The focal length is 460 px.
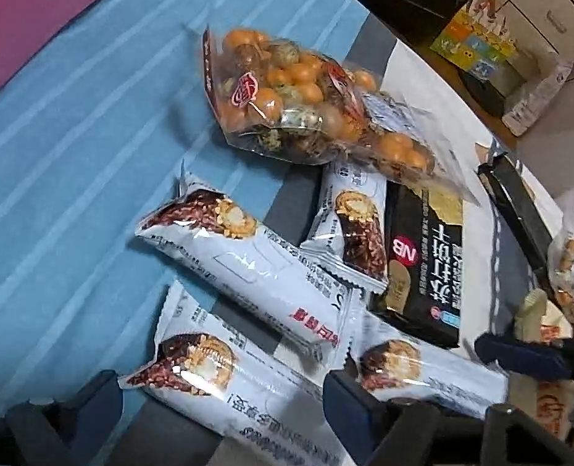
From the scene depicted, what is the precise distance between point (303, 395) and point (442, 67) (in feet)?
5.023

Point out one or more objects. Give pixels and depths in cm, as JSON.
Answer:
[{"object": "white snack bar", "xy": [245, 402], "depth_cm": 15.1}]

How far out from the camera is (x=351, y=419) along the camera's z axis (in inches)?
4.55

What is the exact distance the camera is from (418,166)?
9.76 inches

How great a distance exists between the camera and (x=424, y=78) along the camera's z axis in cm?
37.8

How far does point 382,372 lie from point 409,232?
0.282ft

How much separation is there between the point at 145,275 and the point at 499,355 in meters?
0.186

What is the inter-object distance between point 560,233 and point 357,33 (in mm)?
226

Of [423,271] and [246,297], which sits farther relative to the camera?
[423,271]

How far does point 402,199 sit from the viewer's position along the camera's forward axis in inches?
10.13

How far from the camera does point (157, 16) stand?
243 mm

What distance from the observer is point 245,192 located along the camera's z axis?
0.217 meters

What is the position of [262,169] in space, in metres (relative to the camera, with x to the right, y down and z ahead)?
(-0.012, -0.032, 0.229)

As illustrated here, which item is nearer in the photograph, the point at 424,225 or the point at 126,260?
the point at 126,260

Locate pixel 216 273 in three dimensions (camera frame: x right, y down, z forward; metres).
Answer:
(-0.026, 0.015, 0.168)

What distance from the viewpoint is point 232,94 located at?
201mm

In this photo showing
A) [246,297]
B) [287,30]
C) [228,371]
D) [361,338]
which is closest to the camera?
[228,371]

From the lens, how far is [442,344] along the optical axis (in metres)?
0.226
